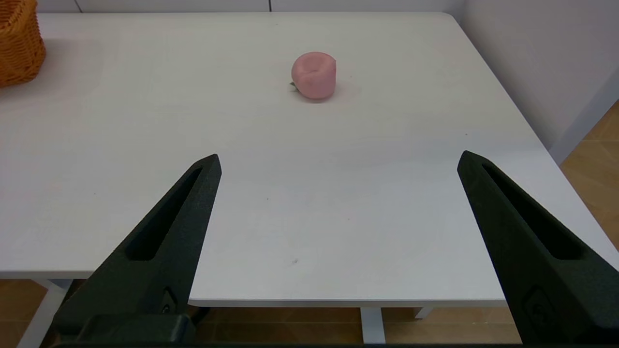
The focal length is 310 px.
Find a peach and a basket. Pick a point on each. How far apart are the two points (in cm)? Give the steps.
Peach: pixel (315, 64), depth ~ 42.1 cm
Basket: pixel (22, 49), depth ~ 44.2 cm
Gap in the image plane ~ 41.6 cm
Depth gap = 44.2 - 42.1 = 2.1 cm
Distance = sqrt(gap in the image plane**2 + depth gap**2) = sqrt(41.6**2 + 2.1**2) = 41.7 cm
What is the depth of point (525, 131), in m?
0.387
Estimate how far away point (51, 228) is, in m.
0.295
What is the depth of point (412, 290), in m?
0.254
